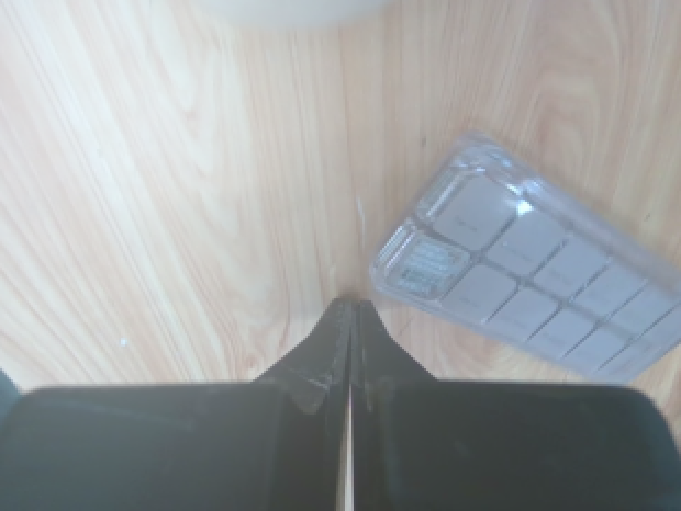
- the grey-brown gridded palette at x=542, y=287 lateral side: right
